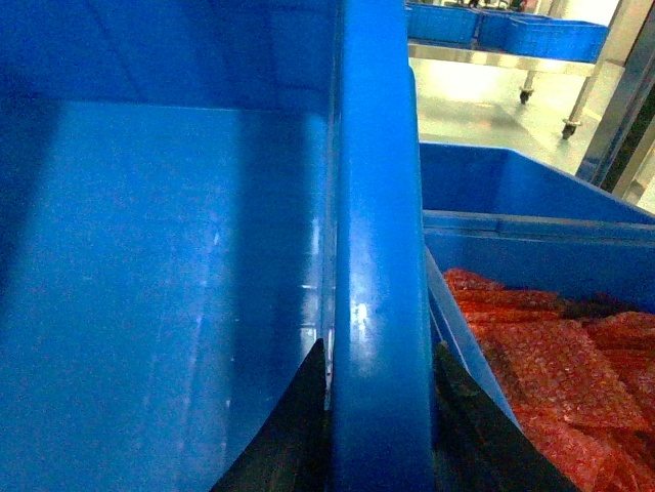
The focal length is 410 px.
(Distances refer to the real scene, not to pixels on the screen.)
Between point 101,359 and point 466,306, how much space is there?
0.338 metres

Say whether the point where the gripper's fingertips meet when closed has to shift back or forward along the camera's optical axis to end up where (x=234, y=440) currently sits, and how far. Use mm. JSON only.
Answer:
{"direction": "forward", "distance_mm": 101}

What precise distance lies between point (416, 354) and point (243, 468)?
0.034m

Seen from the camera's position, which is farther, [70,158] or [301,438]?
[70,158]

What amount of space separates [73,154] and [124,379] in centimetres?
15.4

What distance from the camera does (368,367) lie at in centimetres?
7.2

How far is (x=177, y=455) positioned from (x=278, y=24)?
9.00 inches

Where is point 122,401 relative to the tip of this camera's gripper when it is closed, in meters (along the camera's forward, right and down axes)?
(0.109, -0.118, 0.052)

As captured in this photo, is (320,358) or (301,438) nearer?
(301,438)

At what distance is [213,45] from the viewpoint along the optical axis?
23.6cm

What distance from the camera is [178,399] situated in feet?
0.687

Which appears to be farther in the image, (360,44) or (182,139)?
(182,139)

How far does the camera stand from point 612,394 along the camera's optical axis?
0.342m

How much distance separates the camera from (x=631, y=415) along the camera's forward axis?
1.077ft

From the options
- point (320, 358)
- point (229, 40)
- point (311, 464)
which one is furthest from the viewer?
point (229, 40)

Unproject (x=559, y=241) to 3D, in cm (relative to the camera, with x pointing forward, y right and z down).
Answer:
(47.5, 26.0, -1.6)

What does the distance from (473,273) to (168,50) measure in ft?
1.227

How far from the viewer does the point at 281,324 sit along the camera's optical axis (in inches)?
9.03

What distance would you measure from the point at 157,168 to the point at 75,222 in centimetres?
5.9

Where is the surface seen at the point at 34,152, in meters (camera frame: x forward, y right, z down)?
(0.267, -0.195, -0.067)

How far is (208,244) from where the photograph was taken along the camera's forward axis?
24.7 cm

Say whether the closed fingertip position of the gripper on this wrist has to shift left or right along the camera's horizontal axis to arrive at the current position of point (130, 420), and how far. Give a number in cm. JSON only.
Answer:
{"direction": "left", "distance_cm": 11.1}

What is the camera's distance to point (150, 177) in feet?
0.862

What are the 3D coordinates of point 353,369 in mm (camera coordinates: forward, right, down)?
(72, 3, 20)

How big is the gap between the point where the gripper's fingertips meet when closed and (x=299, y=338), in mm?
131

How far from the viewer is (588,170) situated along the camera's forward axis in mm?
734

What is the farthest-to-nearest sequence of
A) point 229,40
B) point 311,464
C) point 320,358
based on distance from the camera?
1. point 229,40
2. point 320,358
3. point 311,464
